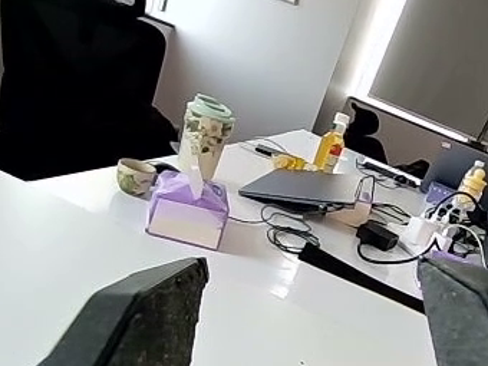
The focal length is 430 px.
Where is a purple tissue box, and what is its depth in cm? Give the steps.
Location: (180, 218)
Edge pixels: (151, 200), (226, 219)
Size in the image = √((226 - 151)² + (219 - 200)²) = 77 px
Real size ≈ 9.9 cm
Distance = focal length × real size / size in the image = 430 × 9.9 / 77 = 55.3 cm
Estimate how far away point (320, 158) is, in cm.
120.4
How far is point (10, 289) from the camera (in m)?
0.383
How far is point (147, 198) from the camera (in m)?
0.671
